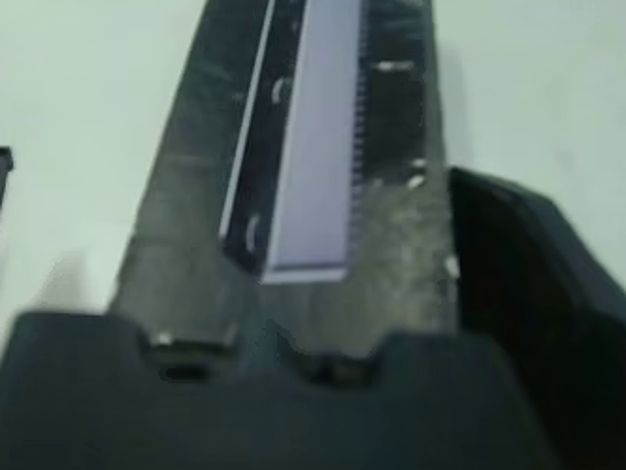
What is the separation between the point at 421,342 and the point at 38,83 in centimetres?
16.3

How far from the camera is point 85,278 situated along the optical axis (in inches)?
5.13

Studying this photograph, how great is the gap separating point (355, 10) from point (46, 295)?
0.10m

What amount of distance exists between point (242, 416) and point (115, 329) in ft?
0.05

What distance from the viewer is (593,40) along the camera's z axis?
0.17m

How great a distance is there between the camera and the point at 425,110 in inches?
4.22

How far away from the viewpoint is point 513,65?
168 millimetres

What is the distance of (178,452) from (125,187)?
11.2 cm

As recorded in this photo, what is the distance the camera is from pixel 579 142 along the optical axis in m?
0.15

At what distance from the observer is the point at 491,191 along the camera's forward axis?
97 mm

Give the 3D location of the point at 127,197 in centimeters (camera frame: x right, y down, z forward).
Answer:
(-5.0, -1.0, 14.4)

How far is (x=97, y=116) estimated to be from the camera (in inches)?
6.38

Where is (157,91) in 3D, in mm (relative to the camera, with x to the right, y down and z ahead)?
(-48, -45, 167)

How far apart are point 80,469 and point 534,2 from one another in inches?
7.35

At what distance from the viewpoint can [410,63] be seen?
11.5 centimetres

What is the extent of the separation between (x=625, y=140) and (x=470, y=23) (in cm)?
5.7

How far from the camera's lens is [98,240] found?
0.447 feet

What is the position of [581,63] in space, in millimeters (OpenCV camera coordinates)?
(73, -48, 167)
